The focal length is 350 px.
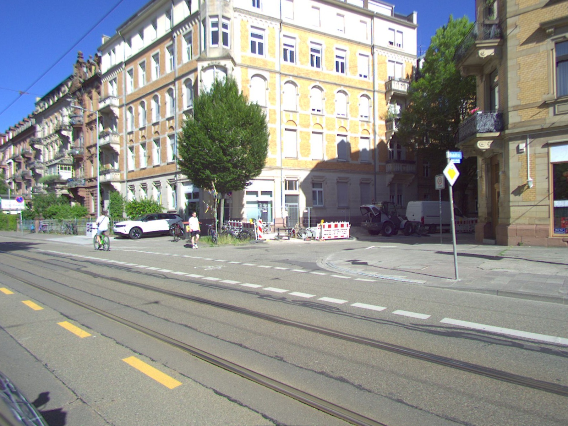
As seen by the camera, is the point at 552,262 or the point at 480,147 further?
the point at 480,147

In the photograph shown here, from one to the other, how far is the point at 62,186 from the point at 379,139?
38466 mm

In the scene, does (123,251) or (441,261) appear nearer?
(441,261)

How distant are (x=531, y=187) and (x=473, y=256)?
15.7ft

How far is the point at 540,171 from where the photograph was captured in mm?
13095

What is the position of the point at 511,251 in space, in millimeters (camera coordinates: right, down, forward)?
(7628, 1248, 11784)

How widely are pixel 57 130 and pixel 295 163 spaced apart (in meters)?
35.4

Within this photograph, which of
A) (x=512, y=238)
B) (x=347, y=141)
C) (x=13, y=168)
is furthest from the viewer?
(x=13, y=168)

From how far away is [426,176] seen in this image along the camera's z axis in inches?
1432

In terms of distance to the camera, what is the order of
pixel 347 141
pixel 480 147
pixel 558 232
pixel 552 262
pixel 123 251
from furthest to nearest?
pixel 347 141, pixel 123 251, pixel 480 147, pixel 558 232, pixel 552 262

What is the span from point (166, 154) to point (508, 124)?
83.7ft

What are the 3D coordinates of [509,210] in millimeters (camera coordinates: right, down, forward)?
(8895, -92, 13883)

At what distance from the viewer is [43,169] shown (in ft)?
176

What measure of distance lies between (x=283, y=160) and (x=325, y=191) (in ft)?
15.0

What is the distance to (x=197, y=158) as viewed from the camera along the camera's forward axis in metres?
19.4

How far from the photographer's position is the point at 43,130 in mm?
53729

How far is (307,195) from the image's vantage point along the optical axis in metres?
29.7

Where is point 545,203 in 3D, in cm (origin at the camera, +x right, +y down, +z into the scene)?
(966, -34, 1301)

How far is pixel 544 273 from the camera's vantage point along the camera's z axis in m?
8.12

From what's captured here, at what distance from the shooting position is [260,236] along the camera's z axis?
20568mm

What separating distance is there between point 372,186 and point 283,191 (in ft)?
30.6

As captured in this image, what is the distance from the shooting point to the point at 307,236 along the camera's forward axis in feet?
77.9
